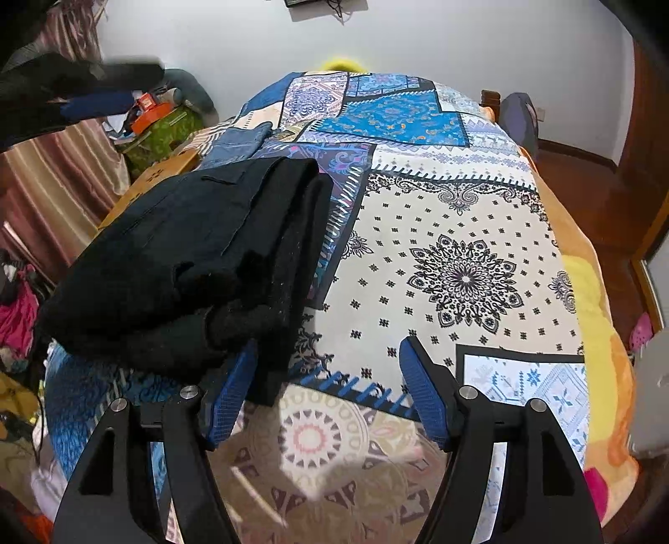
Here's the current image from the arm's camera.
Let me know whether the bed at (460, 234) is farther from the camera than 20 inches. No
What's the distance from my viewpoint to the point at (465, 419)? Around 2.4 inches
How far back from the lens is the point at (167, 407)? Around 2.5 inches
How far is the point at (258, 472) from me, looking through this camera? Around 3.6 inches
